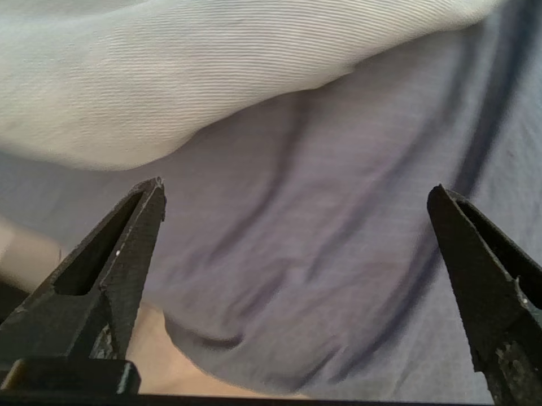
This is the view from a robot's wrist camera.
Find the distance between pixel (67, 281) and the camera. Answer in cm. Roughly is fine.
7 cm
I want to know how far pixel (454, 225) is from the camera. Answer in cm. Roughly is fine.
11 cm
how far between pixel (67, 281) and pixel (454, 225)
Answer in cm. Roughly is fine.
10 cm
